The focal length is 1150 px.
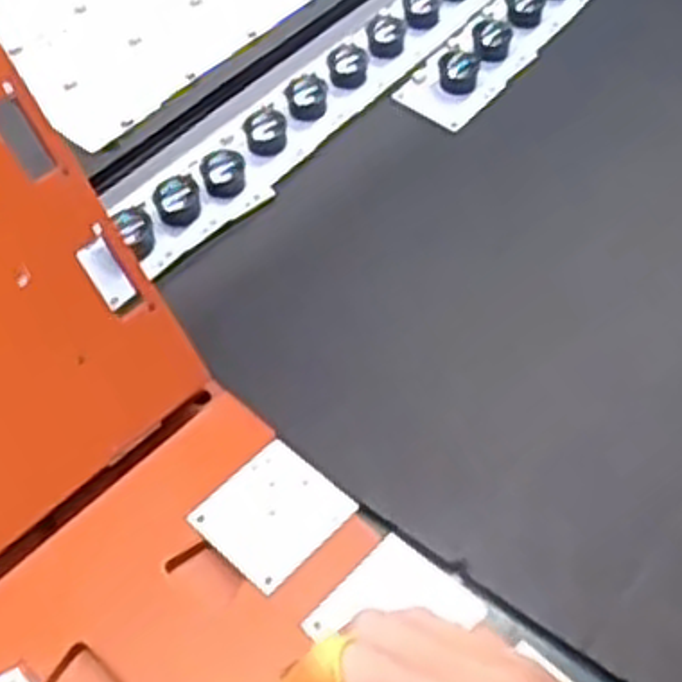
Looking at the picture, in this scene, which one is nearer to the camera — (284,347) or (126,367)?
(126,367)

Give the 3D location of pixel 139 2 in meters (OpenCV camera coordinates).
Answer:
(-0.115, -0.193, 0.649)

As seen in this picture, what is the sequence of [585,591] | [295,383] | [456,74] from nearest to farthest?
[585,591]
[295,383]
[456,74]

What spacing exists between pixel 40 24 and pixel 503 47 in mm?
258

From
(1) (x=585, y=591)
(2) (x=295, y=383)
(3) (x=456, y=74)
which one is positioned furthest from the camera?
(3) (x=456, y=74)

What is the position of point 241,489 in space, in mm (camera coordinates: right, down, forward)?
(-37, 55, 441)

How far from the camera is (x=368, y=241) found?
55.2 cm

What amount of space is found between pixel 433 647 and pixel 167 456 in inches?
5.74

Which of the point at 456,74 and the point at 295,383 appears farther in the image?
the point at 456,74

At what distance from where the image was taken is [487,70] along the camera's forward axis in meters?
0.618

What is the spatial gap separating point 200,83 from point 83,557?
11.05 inches

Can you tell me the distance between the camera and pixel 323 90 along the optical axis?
600 millimetres

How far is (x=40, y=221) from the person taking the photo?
414 mm

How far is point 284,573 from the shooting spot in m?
0.421

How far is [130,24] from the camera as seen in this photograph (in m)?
0.637

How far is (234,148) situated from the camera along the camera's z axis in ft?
1.922

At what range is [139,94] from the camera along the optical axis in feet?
1.978

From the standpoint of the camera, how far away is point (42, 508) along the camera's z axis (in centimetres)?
42.3

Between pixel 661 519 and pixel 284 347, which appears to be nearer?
pixel 661 519

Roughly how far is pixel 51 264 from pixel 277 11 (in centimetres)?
27.6

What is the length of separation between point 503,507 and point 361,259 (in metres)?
0.145

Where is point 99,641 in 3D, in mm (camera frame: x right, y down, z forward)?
(-82, 102, 407)

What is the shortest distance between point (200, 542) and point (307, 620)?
0.049m
